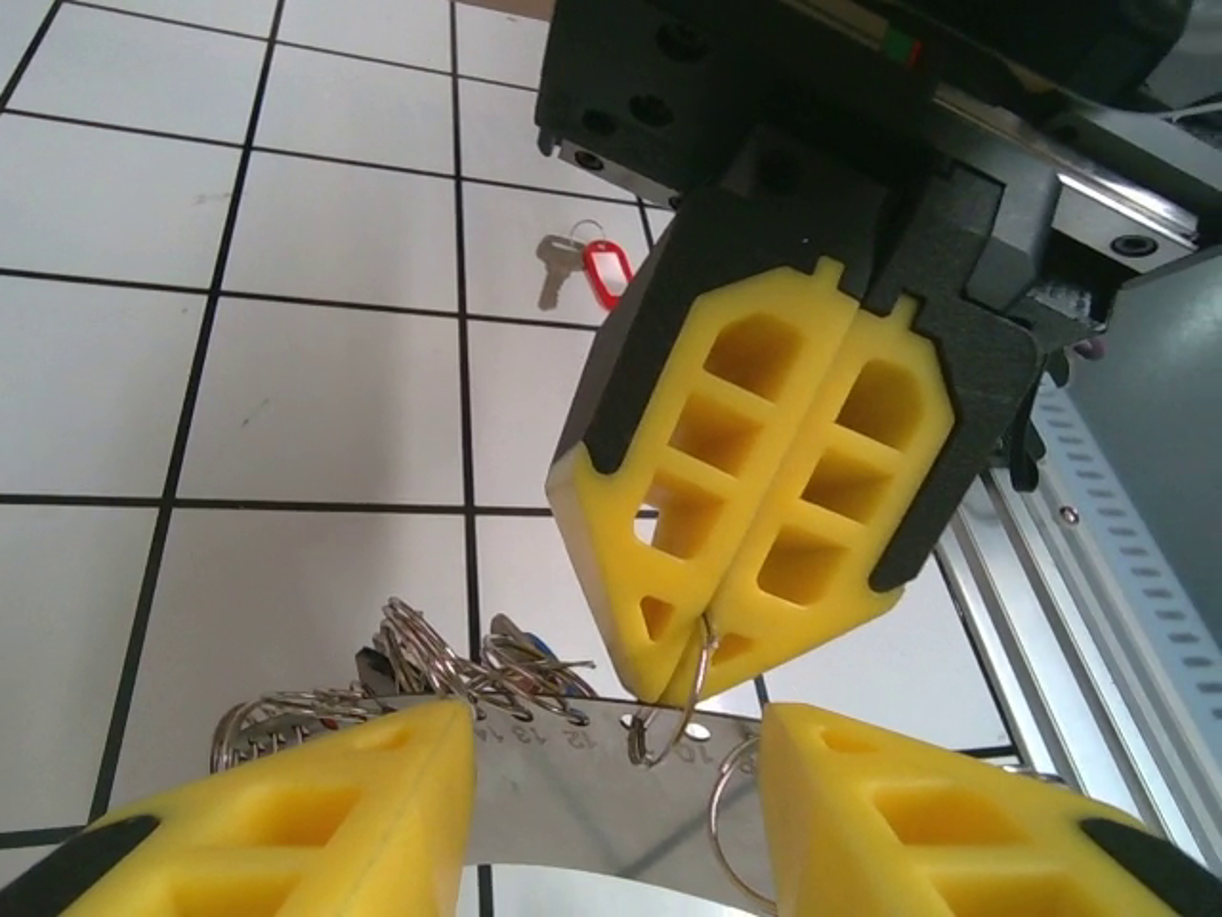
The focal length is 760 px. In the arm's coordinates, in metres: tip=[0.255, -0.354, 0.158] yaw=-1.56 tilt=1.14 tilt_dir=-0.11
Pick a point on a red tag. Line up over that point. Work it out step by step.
Red tag: pixel (608, 272)
Where the gripper would land: (480, 909)
Offset right in the picture ≈ 0.034 m
Offset up in the picture ≈ 0.275 m
Picture right, in the arm's axes = (cos(yaw), sin(yaw)) = (cos(-1.56), sin(-1.56)) = (0.011, -1.000)
Picture up, in the arm's axes = (-sin(yaw), cos(yaw)) = (1.000, 0.011)
Move = offset right × picture right + offset up × picture up = 0.034 × (0.011, -1.000) + 0.275 × (1.000, 0.011) = (0.275, -0.031) m
New position = tip + move = (0.255, -0.354) + (0.275, -0.031) = (0.530, -0.385) m
Distance to move = √(0.275² + (-0.031)²) = 0.277 m
Lined up to begin with (within 0.02 m)? 0.277 ≥ 0.02, so no
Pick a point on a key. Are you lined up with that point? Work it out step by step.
Key: pixel (558, 253)
Where the gripper would land: (480, 909)
Offset right in the picture ≈ 0.008 m
Offset up in the picture ≈ 0.283 m
Picture right, in the arm's axes = (cos(yaw), sin(yaw)) = (cos(-1.56), sin(-1.56)) = (0.011, -1.000)
Picture up, in the arm's axes = (-sin(yaw), cos(yaw)) = (1.000, 0.011)
Move = offset right × picture right + offset up × picture up = 0.008 × (0.011, -1.000) + 0.283 × (1.000, 0.011) = (0.283, -0.005) m
New position = tip + move = (0.255, -0.354) + (0.283, -0.005) = (0.538, -0.359) m
Distance to move = √(0.283² + (-0.005)²) = 0.283 m
Lined up (within 0.02 m)? 0.283 ≥ 0.02, so no
